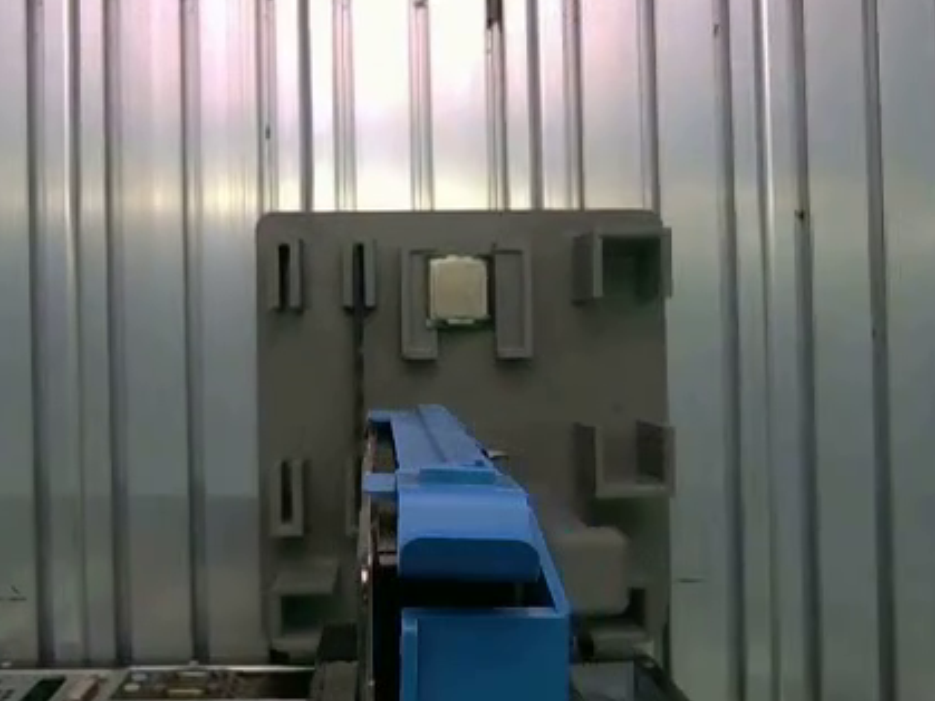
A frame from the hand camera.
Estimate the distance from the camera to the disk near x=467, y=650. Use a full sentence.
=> In this image, the depth of the disk near x=467, y=650 is roughly 11.0 centimeters.
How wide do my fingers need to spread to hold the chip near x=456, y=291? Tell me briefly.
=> Width-wise, the chip near x=456, y=291 comes in at 2.9 centimeters.
